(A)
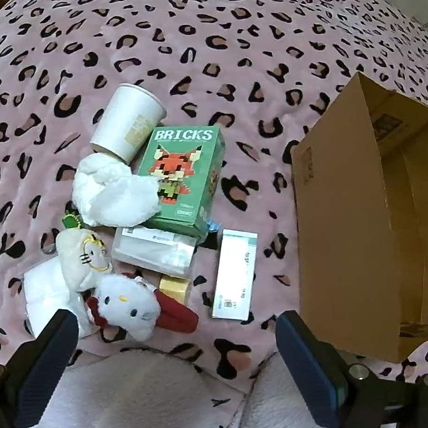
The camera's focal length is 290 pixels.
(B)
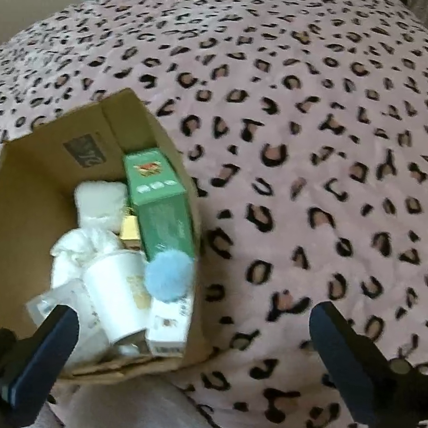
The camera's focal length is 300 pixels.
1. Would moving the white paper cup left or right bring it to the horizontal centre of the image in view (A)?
Right.
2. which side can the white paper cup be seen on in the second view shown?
Left.
